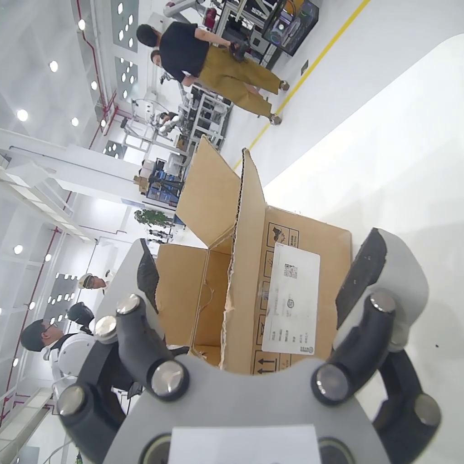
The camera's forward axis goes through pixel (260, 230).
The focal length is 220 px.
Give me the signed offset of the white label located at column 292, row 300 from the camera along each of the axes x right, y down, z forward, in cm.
(4.6, 8.5, 26.6)
